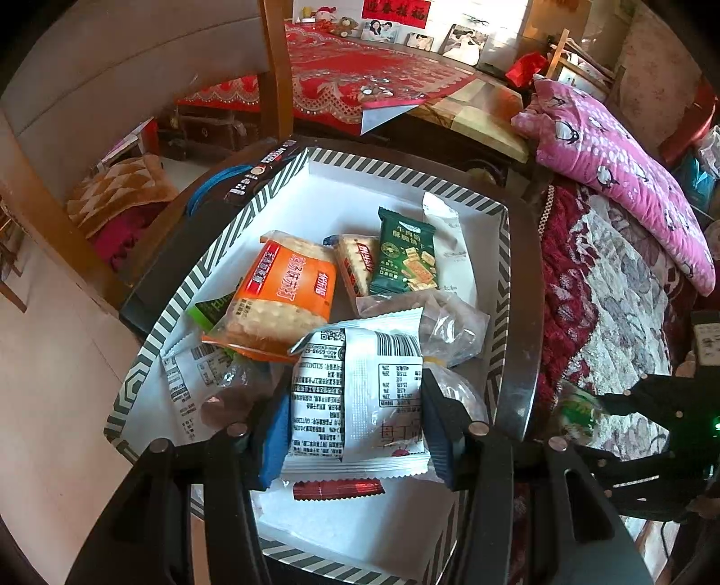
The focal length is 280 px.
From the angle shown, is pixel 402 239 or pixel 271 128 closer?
pixel 402 239

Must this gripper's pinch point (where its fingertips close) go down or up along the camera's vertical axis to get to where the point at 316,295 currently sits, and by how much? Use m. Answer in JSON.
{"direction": "up", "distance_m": 0.039}

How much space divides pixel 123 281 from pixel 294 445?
24.5 cm

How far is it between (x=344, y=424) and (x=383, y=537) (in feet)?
0.363

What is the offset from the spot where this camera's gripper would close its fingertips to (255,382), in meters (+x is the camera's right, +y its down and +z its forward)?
(-0.056, 0.009, 0.009)

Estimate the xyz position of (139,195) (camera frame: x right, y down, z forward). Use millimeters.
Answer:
(-514, -252, 459)

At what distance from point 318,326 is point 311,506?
114 mm

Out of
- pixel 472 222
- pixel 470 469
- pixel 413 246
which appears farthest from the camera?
pixel 472 222

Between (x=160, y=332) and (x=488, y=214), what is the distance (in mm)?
311

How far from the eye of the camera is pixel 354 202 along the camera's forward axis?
0.890ft

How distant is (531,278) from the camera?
25.1 centimetres

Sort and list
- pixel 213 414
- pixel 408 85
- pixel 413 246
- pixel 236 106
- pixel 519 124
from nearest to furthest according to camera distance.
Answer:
pixel 213 414 < pixel 413 246 < pixel 519 124 < pixel 408 85 < pixel 236 106

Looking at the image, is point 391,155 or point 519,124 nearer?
point 391,155

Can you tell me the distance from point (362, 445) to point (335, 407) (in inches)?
0.71

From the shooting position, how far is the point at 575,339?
0.761ft

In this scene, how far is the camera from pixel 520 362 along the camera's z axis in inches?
8.01

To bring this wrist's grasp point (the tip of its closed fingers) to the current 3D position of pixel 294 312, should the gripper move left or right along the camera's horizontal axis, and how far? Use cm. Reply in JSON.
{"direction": "left", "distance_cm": 3.5}

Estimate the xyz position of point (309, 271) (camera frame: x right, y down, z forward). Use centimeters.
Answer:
(-3.2, -2.1, 18.0)

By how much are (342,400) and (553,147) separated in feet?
1.743

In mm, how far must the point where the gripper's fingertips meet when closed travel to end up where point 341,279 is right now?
83

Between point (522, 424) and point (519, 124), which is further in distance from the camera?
point (519, 124)

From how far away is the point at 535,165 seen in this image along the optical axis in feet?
1.322

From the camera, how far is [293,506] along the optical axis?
134mm

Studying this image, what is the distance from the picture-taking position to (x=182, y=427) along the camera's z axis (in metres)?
0.140

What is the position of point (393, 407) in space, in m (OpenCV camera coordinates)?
(0.013, 0.040, 0.099)

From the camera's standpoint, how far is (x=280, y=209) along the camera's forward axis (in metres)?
0.251

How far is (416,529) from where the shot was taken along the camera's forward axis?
130 mm
